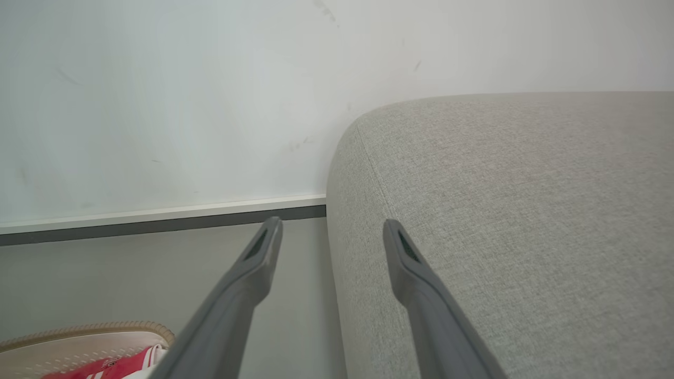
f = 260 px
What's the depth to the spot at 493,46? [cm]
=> about 43.4 centimetres
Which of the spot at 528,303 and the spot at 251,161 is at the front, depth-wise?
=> the spot at 528,303
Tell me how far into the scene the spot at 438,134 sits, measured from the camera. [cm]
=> about 25.2 centimetres
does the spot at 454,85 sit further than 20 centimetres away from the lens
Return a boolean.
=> true
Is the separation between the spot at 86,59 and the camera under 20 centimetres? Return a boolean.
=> false
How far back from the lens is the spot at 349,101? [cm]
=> about 47.6 centimetres
